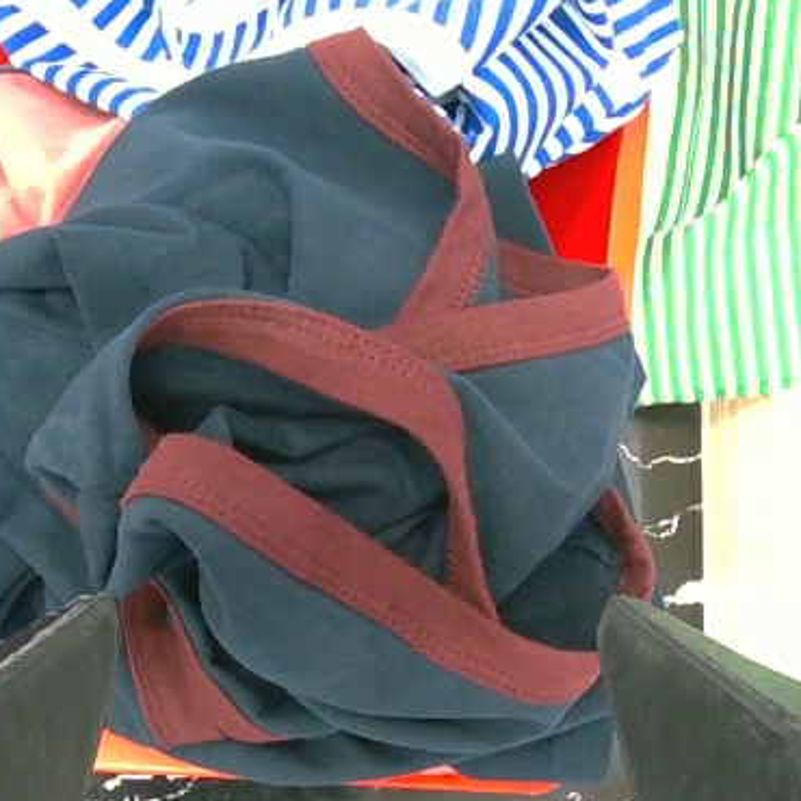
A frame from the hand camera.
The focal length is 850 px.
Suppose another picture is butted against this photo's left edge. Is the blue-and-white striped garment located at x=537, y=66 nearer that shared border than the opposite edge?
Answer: No.
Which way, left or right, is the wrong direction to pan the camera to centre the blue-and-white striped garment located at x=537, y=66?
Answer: Left.
